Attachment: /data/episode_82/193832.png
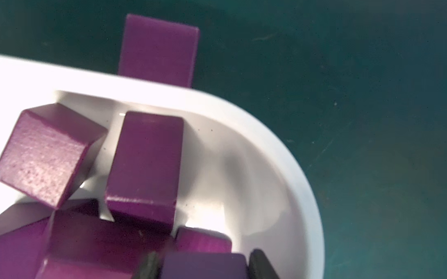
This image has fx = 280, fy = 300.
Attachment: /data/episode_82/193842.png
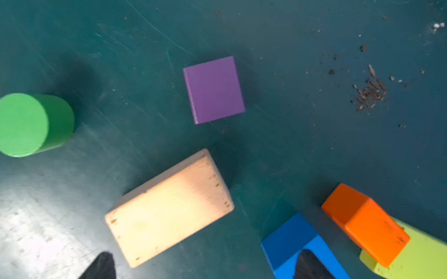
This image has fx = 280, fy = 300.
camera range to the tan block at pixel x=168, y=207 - 136 millimetres
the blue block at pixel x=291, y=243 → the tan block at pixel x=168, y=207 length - 70 millimetres
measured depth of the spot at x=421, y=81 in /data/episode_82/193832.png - 156 millimetres
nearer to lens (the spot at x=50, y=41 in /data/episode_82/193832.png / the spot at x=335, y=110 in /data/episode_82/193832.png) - The spot at x=50, y=41 in /data/episode_82/193832.png
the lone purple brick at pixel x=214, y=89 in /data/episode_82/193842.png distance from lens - 148 millimetres
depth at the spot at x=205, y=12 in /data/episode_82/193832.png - 132 millimetres
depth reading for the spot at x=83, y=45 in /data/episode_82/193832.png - 125 millimetres
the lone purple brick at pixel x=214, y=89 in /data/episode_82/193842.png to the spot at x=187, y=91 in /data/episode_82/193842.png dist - 21 millimetres
